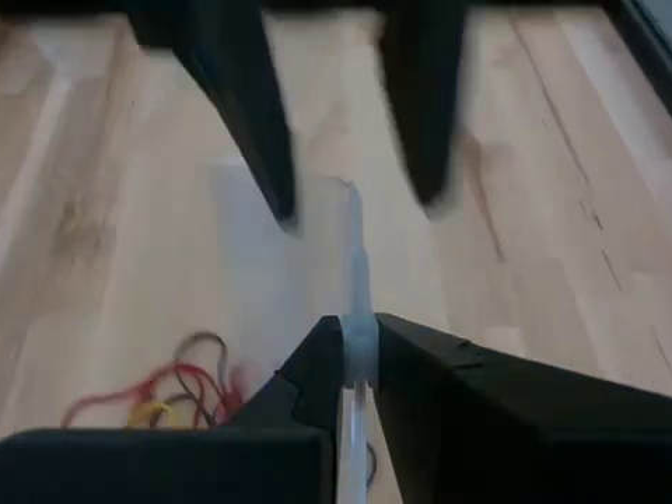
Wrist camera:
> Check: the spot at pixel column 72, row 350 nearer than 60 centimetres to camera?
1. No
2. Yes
2. Yes
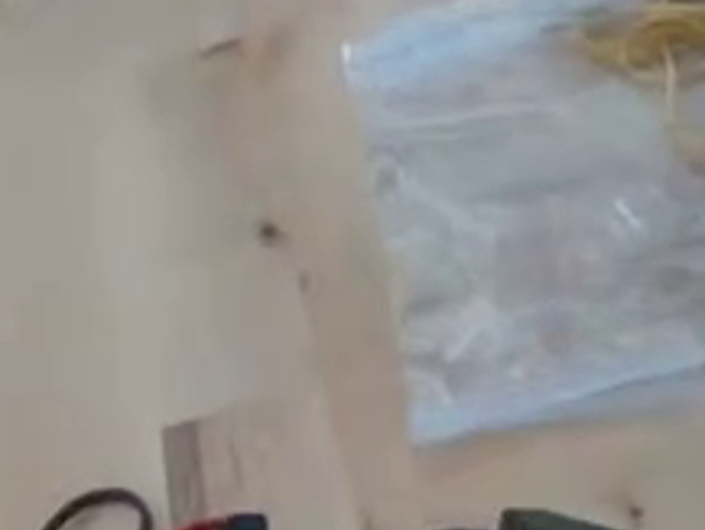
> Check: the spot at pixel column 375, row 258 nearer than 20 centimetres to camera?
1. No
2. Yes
1. No
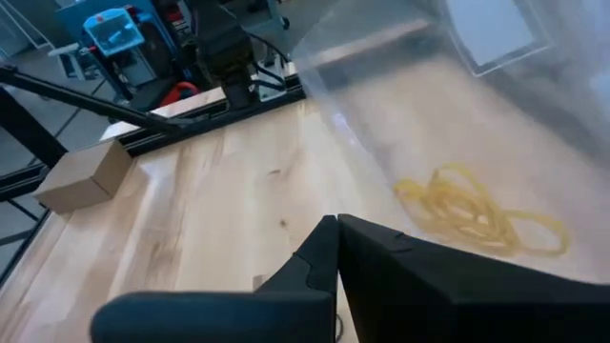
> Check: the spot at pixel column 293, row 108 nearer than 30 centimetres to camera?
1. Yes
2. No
2. No
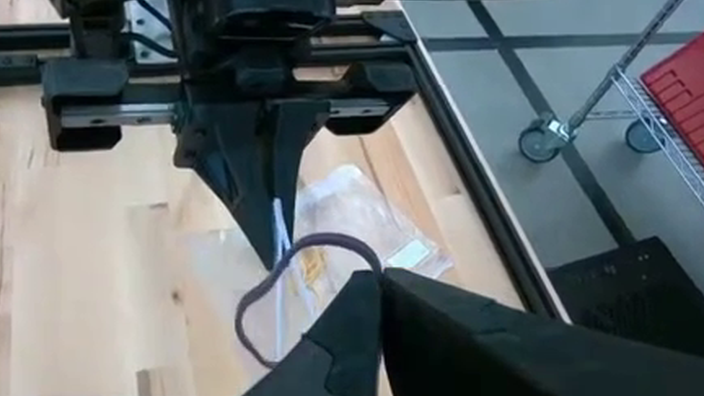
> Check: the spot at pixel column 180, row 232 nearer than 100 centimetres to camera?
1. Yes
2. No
1. Yes
